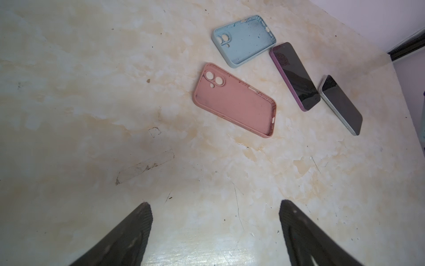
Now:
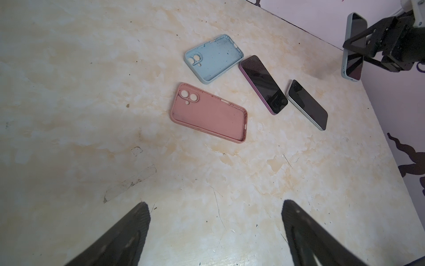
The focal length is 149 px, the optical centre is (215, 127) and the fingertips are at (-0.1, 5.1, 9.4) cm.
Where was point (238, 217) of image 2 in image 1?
[258, 219]
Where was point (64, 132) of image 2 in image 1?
[79, 101]
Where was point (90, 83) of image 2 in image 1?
[110, 51]
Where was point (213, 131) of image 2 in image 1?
[238, 121]
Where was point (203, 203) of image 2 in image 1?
[222, 199]
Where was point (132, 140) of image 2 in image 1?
[150, 119]
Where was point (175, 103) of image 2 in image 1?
[199, 84]
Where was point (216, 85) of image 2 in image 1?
[244, 70]
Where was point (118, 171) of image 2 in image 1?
[134, 151]
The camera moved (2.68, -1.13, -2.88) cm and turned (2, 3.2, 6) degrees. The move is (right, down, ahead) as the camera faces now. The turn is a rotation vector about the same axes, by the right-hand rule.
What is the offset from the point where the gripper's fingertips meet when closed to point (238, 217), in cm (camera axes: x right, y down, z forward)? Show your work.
Match in image 1: (258, 219)
Lens distortion: small
With the camera's turn undone = (258, 219) rotated by (-2, -3.2, -6) degrees = (260, 220)
Parallax in x = 260 − 238 = 22 px
Pixels from centre = 260 − 215 = 45 px
Depth = (focal length × move right − pixels from centre × move ahead) / parallax = (149 × 2.68 − 45 × (-2.88)) / 22 = (399.32 − (-129.6)) / 22 = 528.92 / 22 = 24.0 cm
Right of the camera ≈ 3.7 cm
Down from the camera ≈ 13.6 cm
From the fingertips = (right, down, depth) − fingertips = (3.7, 13.6, 24.0) − (-0.1, 5.1, 9.4) = (3.8, 8.5, 14.6) cm
Is that point where the fingertips would close? no
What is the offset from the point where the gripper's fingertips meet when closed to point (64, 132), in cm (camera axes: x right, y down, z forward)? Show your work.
Match in image 1: (79, 101)
Lens distortion: small, but non-square pixels can throw off triangulation
Estimated depth ≈ 19.3 cm
Right of the camera ≈ -19.7 cm
Down from the camera ≈ 0.7 cm
From the fingertips = (right, down, depth) − fingertips = (-19.7, 0.7, 19.3) − (-0.1, 5.1, 9.4) = (-19.6, -4.4, 9.9) cm
Is that point where the fingertips would close? no
